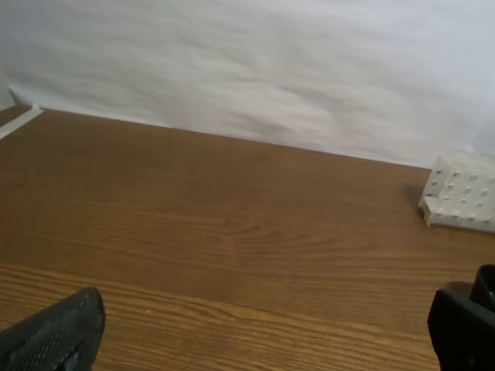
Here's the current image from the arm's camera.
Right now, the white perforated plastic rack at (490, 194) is 44.5 centimetres from the gripper tips.
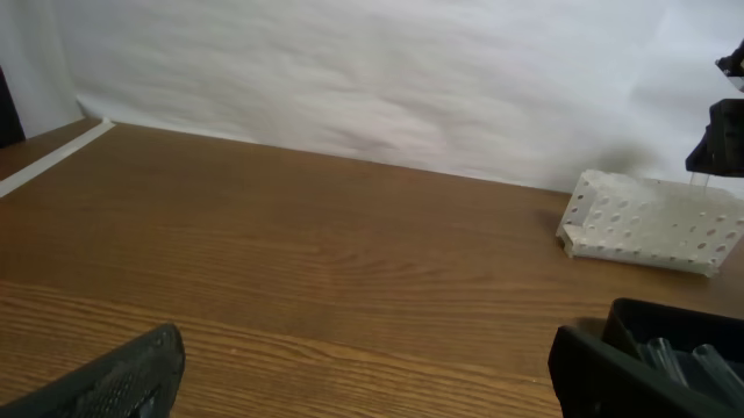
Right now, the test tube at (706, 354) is 38.8 centimetres from the gripper tips.
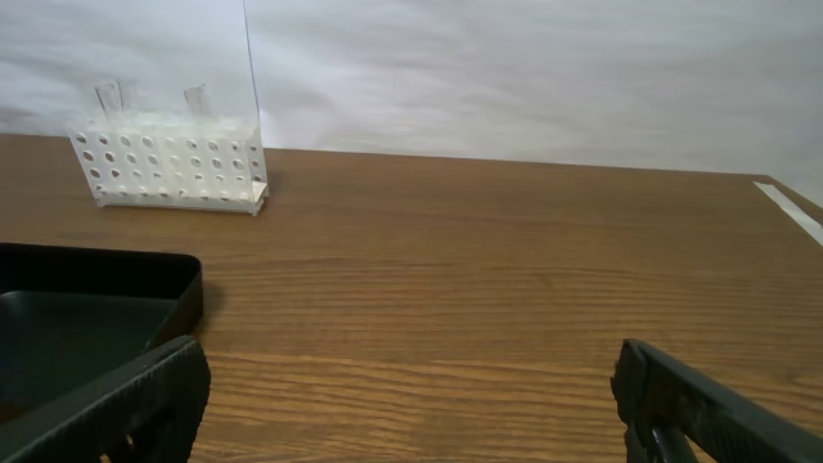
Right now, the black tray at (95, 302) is 34.8 centimetres from the gripper tips.
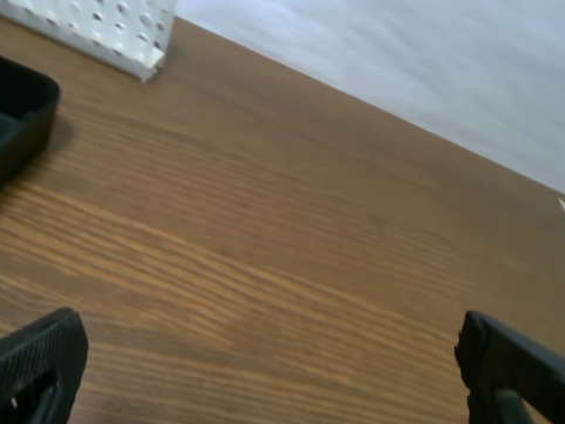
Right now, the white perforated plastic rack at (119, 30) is 37.6 centimetres from the gripper tips.
